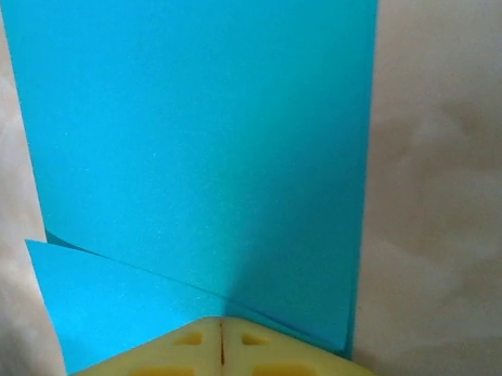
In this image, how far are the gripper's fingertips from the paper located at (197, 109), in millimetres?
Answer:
Roughly 50mm.
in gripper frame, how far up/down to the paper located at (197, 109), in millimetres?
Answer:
48mm up.
